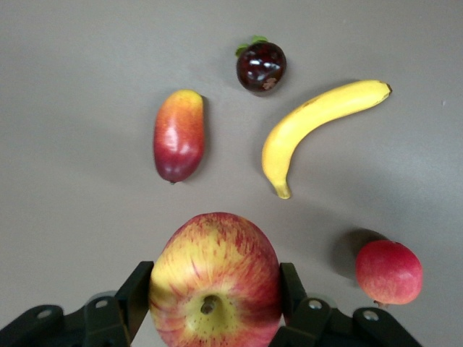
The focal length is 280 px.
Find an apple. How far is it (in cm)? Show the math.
Pixel: (215, 294)
Edges: (150, 279), (279, 279)
Apparent size = 279 - 150 = 129 px
Actual size ~ 6.3 cm
Distance = focal length * actual size / apparent size = 280 * 6.3 / 129 = 13.7 cm
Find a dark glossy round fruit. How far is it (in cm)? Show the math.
Pixel: (261, 64)
Edges: (236, 66), (286, 66)
Apparent size = 286 - 236 = 50 px
Actual size ~ 5.9 cm
Distance = focal length * actual size / apparent size = 280 * 5.9 / 50 = 33.0 cm
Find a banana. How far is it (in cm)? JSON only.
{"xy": [344, 100], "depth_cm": 33.1}
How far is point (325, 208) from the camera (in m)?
0.393
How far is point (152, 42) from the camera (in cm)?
38.3
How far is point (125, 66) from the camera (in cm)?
39.3
